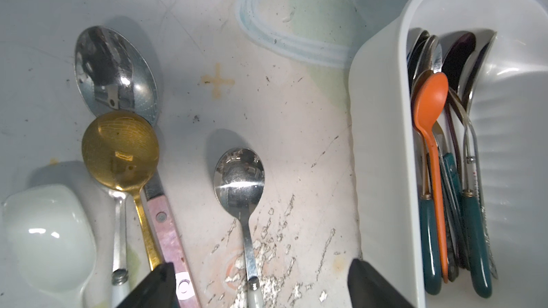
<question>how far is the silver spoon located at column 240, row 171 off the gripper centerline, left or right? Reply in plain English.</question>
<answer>15 mm left.</answer>
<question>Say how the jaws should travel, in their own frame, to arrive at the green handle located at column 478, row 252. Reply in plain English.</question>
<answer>Move 190 mm right, 91 mm down and 73 mm forward.</answer>
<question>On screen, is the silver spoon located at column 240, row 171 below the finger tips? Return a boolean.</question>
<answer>False.</answer>
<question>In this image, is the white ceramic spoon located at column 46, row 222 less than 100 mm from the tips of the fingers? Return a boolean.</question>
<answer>False</answer>
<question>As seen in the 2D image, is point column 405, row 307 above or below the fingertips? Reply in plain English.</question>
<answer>In the 2D image, point column 405, row 307 is below the fingertips.</answer>
